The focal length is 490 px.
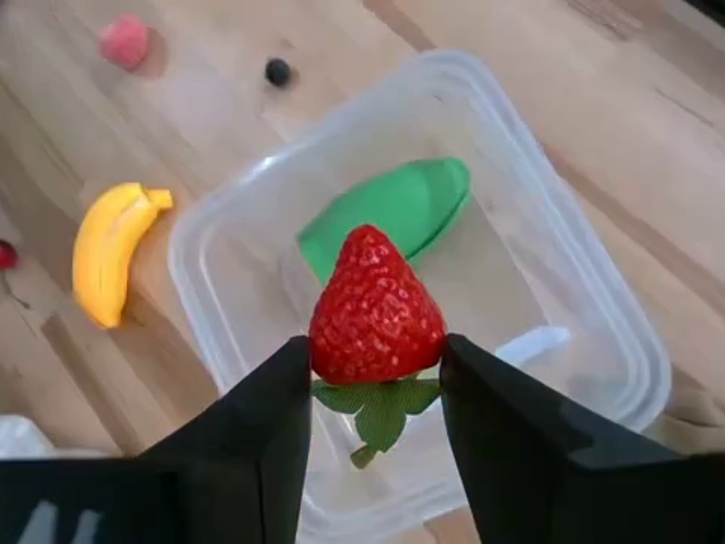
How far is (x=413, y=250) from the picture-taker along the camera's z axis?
0.775 feet

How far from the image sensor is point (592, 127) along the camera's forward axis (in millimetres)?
247

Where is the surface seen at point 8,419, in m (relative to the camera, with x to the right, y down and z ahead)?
(-0.240, 0.100, 0.316)

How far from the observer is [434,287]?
26.4 centimetres

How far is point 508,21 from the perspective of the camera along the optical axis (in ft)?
0.852

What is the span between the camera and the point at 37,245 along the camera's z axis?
1.117 feet

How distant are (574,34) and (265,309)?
221 mm

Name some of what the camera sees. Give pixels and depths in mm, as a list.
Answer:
- red strawberry [375,309]: 101 mm

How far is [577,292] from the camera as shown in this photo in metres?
0.246

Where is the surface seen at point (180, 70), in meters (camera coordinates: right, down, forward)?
(-0.120, -0.132, 0.313)

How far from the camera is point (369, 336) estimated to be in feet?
0.326

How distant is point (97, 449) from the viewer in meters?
0.319

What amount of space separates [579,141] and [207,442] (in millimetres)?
243

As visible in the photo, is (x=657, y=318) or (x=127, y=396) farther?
(x=127, y=396)

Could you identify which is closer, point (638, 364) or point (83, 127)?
point (638, 364)

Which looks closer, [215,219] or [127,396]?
[215,219]

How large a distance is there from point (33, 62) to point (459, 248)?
34.1 centimetres

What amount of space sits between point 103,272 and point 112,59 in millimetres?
146
